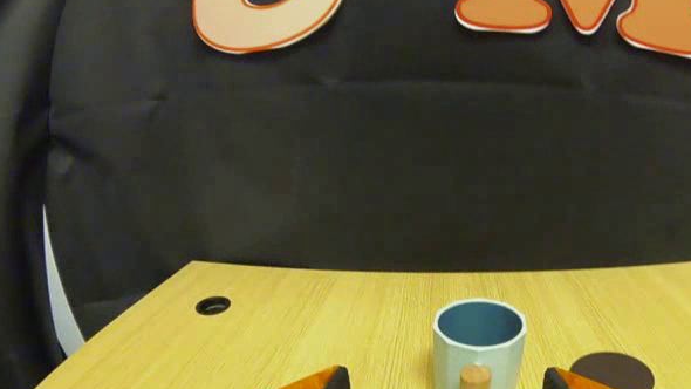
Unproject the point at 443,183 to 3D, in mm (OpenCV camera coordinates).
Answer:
(134, -18, 503)

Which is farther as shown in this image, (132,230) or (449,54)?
(132,230)

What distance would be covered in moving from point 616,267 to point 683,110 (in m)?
0.314

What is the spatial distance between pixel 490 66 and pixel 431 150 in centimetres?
15.0

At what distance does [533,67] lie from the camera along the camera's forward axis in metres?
0.411

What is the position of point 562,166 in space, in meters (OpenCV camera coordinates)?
(0.293, -0.046, 0.448)

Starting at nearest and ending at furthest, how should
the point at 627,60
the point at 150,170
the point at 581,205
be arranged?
1. the point at 627,60
2. the point at 581,205
3. the point at 150,170

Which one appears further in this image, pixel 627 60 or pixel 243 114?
pixel 243 114

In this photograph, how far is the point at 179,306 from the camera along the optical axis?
568mm

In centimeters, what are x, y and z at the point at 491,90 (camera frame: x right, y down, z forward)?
(17.9, -15.3, 43.5)

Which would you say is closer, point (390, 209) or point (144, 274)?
point (390, 209)

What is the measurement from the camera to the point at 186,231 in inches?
26.34

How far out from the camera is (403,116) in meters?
0.483

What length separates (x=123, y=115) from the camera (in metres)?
0.622

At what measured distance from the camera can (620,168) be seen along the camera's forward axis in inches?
16.90

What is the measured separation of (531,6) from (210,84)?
0.479 m

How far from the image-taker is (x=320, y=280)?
1.962ft

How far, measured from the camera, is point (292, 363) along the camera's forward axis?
41.5 centimetres

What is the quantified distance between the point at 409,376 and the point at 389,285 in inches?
8.21

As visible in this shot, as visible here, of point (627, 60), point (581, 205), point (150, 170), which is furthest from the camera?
point (150, 170)

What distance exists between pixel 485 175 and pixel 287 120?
29.5cm

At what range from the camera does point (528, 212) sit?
48.5 cm

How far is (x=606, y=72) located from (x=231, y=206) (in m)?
0.619
